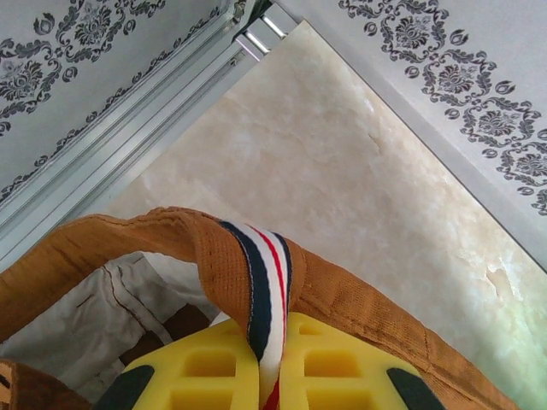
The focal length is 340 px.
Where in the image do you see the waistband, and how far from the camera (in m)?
(205,248), 0.075 m

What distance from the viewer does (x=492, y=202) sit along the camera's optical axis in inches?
15.35

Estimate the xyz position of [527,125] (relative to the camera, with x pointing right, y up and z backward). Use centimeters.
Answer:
(23.5, 7.4, -30.1)

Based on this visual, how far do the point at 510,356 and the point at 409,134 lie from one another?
0.907ft

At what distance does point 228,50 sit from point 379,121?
0.580ft

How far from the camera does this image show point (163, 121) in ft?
1.021

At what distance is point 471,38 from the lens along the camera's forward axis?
0.275 metres

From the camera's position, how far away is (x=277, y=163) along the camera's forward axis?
0.325 m

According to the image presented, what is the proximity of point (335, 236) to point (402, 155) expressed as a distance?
12.5cm

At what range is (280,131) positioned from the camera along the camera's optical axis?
33.0 centimetres

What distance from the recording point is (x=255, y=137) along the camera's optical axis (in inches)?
12.67

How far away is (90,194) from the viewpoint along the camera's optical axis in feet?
0.928

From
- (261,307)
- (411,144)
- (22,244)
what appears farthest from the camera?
(411,144)

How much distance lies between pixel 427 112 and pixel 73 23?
0.329m

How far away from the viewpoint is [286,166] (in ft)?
1.073

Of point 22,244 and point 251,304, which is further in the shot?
point 22,244

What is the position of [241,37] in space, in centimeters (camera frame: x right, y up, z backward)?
(-2.8, 18.0, -35.2)
